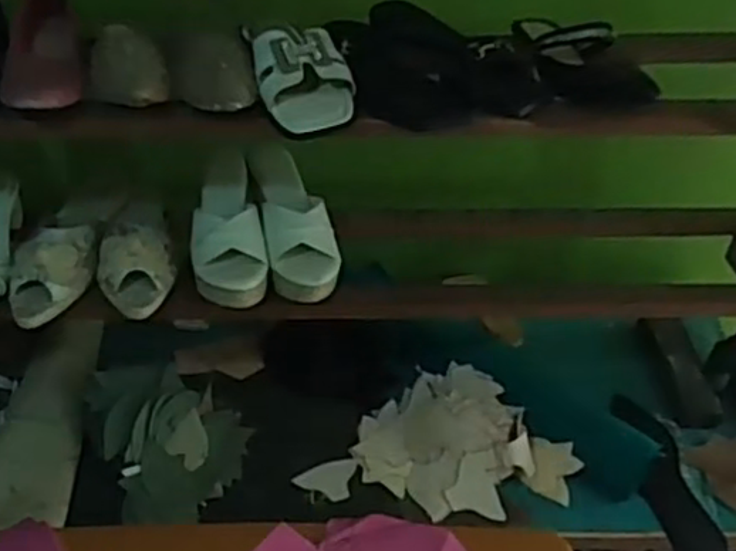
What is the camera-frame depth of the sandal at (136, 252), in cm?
101.8
